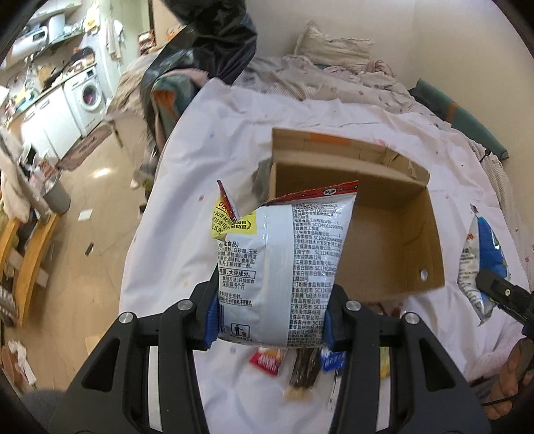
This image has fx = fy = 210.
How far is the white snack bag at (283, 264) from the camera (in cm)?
9.0
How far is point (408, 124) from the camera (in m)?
0.627
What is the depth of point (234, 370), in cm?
21.7
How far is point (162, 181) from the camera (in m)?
0.361
